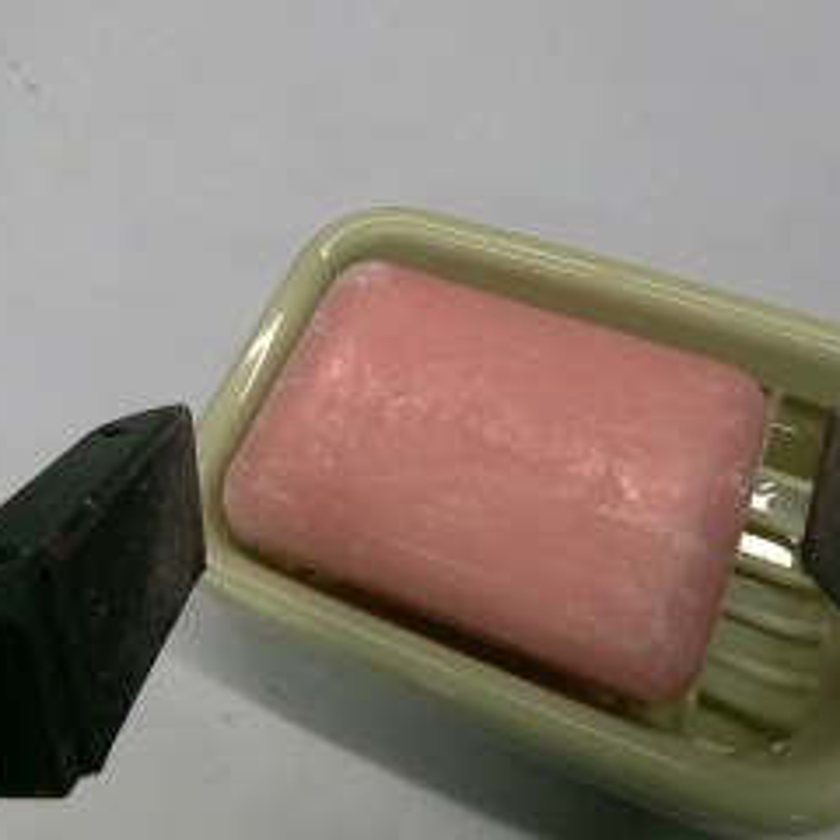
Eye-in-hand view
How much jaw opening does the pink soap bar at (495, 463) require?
5.1 centimetres
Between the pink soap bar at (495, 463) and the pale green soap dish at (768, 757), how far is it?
6.0 centimetres
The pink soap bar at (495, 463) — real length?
7.5 centimetres
